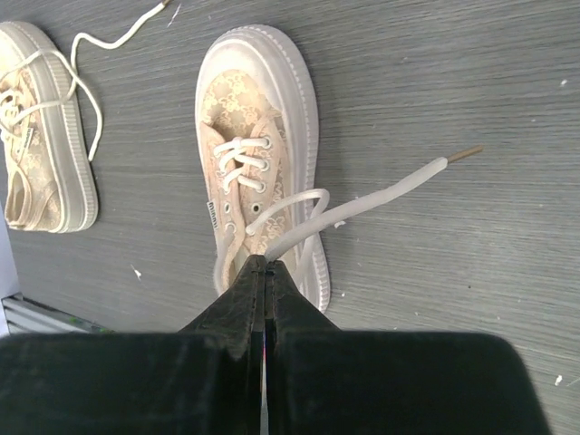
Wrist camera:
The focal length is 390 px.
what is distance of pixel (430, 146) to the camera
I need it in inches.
11
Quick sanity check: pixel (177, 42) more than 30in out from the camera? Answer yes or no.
no
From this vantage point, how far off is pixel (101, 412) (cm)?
3
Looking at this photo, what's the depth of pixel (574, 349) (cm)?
26
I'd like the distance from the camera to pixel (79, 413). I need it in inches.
1
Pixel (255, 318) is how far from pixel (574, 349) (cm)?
27
